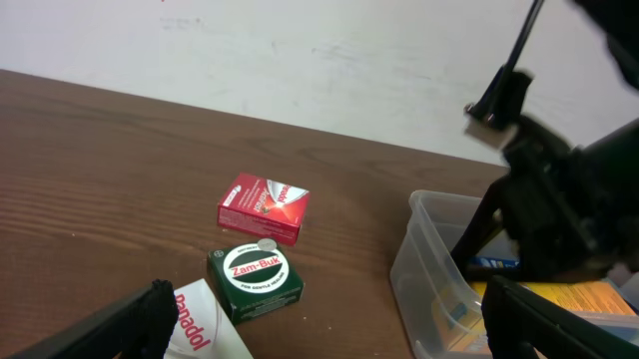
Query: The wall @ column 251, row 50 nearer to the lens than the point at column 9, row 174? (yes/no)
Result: No
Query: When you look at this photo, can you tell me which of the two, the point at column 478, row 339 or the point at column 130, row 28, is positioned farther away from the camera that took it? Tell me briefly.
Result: The point at column 130, row 28, I'd say.
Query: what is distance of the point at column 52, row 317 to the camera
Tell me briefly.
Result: Depth: 23.1 cm.
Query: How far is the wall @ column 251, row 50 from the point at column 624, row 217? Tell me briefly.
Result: Around 52.7 cm.
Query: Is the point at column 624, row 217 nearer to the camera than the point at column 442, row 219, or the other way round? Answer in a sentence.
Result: That would be the point at column 624, row 217.
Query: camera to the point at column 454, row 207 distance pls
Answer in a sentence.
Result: It's roughly 31.7 cm from the lens.
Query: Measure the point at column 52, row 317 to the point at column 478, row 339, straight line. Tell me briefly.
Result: Approximately 30.5 cm.
